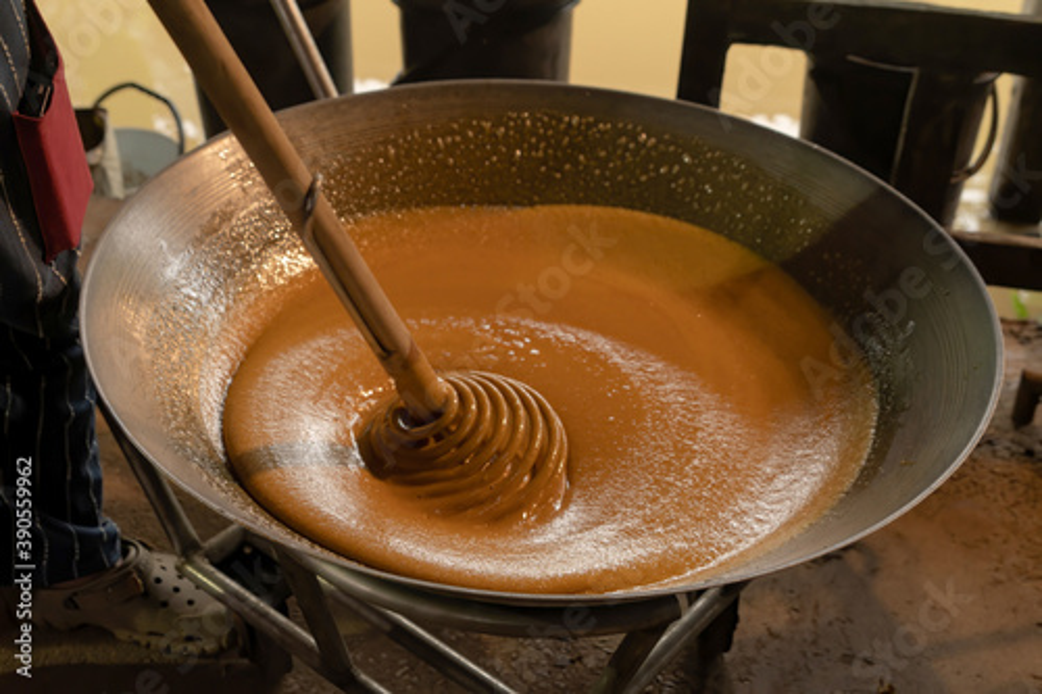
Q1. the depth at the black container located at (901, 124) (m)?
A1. Maybe 2.610 metres.

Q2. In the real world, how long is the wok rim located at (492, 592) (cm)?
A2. I'd say 79.0 centimetres.

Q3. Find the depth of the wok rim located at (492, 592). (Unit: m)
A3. It's 1.251 metres away.

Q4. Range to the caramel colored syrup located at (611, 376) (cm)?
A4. I'd say 160.9 centimetres.

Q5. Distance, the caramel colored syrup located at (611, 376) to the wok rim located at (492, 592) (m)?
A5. The distance is about 0.414 metres.

